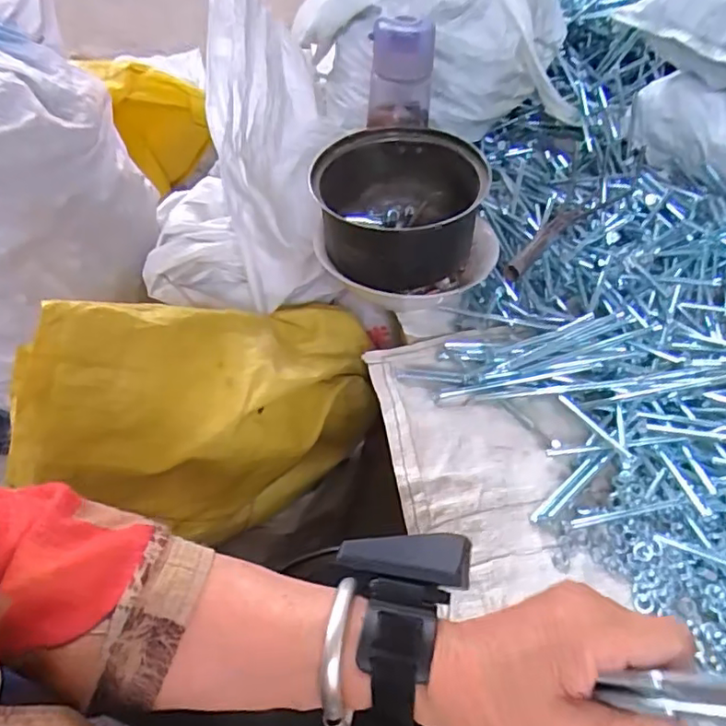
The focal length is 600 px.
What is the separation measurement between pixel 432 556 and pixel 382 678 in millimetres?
67

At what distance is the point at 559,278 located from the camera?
682 mm

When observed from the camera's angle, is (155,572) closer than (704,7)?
Yes

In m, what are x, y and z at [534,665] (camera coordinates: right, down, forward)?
(0.073, 0.129, 0.253)

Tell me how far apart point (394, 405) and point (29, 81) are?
1.488 feet

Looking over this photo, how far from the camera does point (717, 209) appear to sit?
0.734 meters

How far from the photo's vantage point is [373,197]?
71.9 cm

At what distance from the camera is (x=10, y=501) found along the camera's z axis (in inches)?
11.86

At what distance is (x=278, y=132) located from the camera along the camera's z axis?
0.693 m

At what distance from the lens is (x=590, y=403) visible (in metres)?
0.548

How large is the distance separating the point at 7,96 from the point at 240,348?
0.982 ft

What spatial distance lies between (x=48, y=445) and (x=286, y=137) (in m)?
0.427

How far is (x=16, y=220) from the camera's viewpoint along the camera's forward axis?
1.778 ft

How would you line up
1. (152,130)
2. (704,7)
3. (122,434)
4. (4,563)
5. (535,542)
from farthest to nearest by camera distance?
(152,130), (704,7), (122,434), (535,542), (4,563)

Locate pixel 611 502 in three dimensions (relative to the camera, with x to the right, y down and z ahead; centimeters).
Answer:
(20.5, 11.5, 49.2)

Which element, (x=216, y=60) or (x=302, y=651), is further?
(x=216, y=60)

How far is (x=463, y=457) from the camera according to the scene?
49.9cm

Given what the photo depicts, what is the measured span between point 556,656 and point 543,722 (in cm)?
2.9

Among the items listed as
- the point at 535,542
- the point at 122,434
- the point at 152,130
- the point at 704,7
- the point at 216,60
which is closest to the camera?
the point at 535,542

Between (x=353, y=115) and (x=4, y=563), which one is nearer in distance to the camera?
(x=4, y=563)

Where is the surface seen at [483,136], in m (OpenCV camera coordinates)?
(0.186, -0.349, 0.925)

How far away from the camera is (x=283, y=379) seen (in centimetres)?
57.8

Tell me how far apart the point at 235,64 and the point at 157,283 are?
243 millimetres
